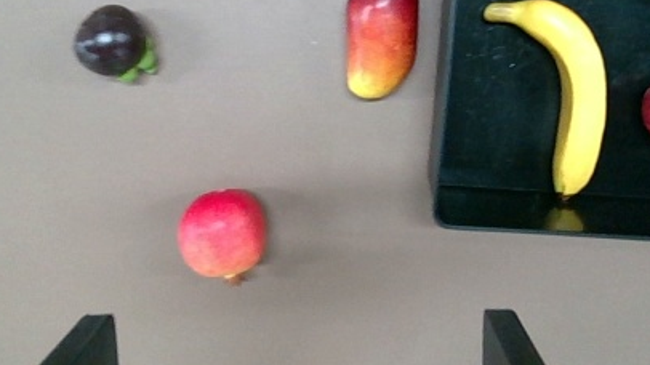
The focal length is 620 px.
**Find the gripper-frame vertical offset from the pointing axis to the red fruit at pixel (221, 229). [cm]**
Down: 8.7 centimeters

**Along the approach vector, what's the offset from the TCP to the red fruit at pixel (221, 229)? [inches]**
14.1 inches

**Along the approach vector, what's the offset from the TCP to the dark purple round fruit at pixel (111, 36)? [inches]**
14.4 inches

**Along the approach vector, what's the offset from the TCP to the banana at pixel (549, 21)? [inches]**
15.0 inches

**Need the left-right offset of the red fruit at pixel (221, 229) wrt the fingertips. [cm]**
Left: 9.4 centimeters

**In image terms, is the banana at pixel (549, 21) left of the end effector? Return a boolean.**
False

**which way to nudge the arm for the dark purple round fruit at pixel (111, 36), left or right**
Left

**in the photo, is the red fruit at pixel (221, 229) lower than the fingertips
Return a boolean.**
False

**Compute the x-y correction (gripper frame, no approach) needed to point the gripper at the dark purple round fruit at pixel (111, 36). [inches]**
Left: 7.3 inches, up: 3.1 inches

